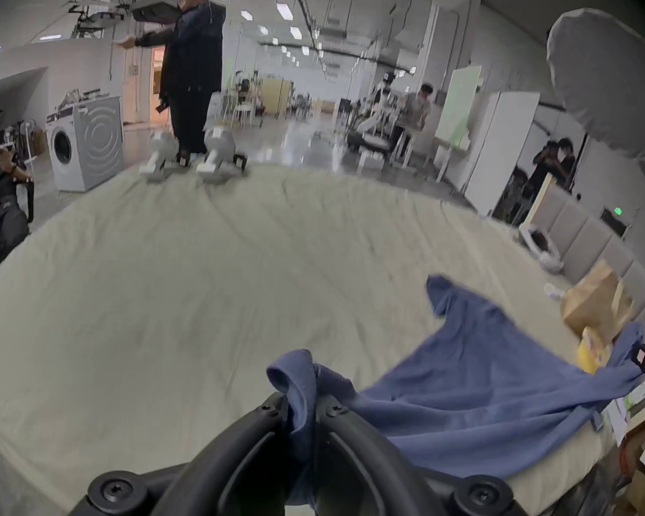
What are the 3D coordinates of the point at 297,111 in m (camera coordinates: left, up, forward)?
(0.573, 3.927, 5.884)

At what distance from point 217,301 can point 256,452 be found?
32.4cm

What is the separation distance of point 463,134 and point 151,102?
7315mm

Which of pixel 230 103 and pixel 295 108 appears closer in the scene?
pixel 230 103

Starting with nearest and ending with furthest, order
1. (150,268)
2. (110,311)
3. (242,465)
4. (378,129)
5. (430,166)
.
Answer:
(242,465) → (110,311) → (150,268) → (378,129) → (430,166)

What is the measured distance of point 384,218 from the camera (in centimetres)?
73.3

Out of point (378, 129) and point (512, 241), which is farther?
point (378, 129)

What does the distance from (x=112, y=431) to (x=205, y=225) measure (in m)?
0.447

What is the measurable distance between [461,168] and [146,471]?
175.14 inches

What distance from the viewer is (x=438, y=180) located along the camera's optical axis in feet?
12.139

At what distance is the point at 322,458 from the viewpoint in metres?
0.071

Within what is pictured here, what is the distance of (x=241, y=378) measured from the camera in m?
0.261

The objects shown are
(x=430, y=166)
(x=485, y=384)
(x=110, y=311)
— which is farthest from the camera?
(x=430, y=166)

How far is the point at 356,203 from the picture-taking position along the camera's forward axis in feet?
2.557

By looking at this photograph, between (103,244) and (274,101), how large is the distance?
6796 mm

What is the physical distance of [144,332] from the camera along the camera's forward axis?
27.3 centimetres

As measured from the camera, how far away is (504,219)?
3.387 metres

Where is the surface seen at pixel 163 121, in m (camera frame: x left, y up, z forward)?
(4.015, 3.754, 5.025)

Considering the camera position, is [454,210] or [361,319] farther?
[454,210]

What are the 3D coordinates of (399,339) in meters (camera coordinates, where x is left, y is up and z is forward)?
(-0.123, -0.126, 0.364)

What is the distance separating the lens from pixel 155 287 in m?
0.342

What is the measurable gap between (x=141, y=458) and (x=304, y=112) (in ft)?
23.135

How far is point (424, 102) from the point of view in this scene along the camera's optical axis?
3.610 meters
